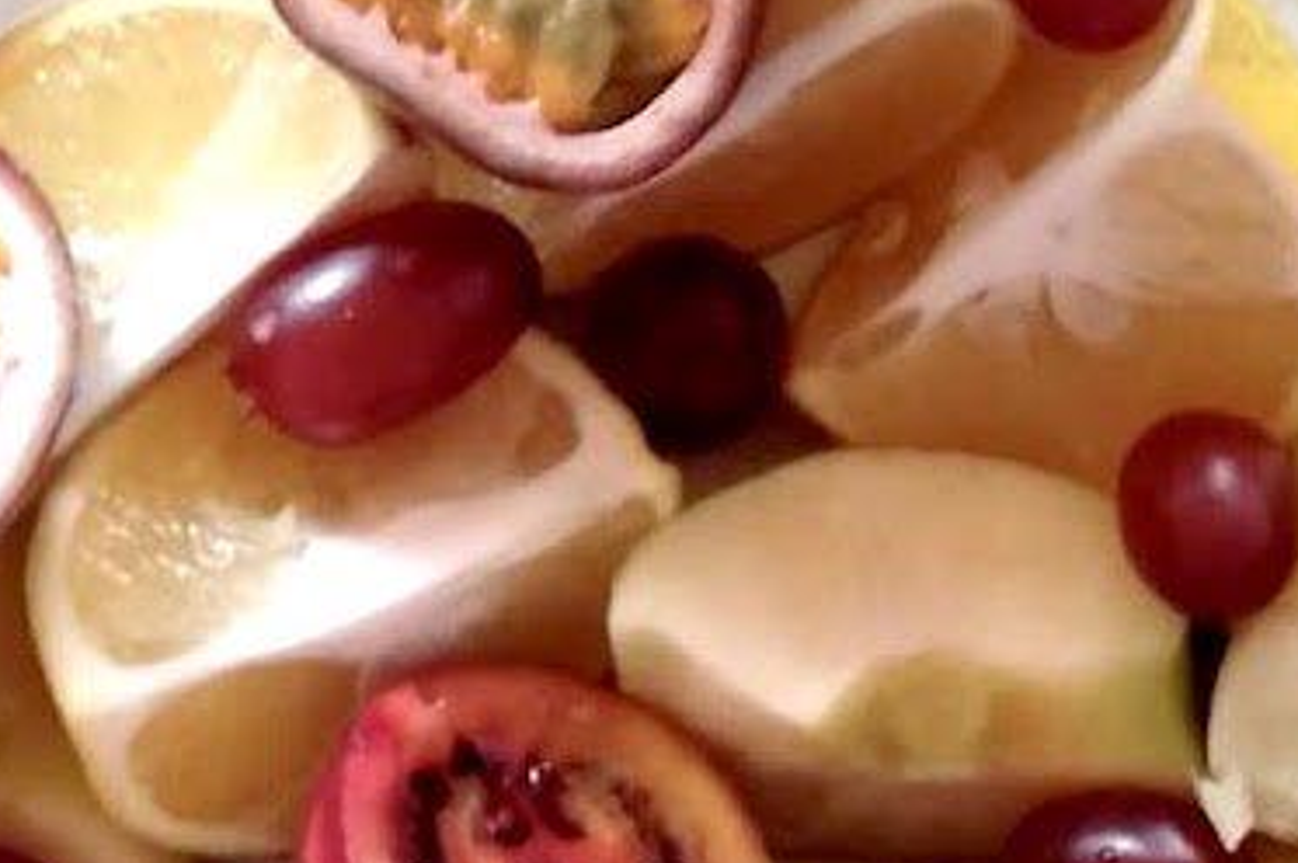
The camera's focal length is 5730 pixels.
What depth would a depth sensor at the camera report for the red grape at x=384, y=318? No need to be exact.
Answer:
20 in
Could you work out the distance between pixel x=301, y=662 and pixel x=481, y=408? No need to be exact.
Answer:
1 in
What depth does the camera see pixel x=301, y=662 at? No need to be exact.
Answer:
20 in
